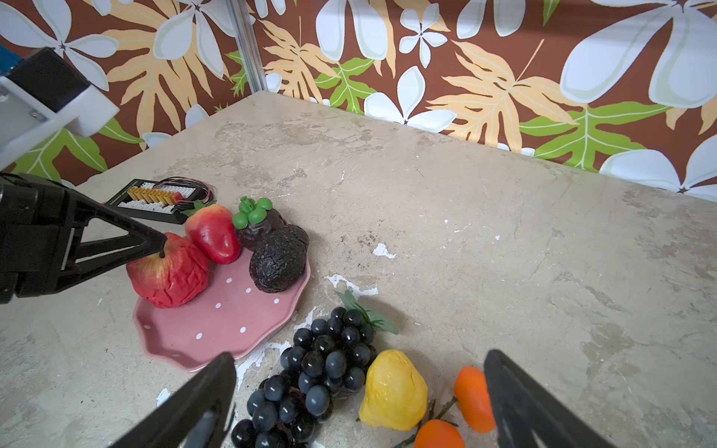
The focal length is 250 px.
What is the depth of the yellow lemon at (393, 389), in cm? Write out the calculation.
Physical span ≈ 5.0 cm
Edges: (365, 384), (427, 397)
Span in the image = √((427 - 365)² + (397 - 384)²) = 63 px
Distance = focal length · physical span / span in the image = 250 · 5.0 / 63 = 19.8 cm
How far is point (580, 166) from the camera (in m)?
0.48
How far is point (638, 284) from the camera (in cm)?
30.2
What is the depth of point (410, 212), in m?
0.39
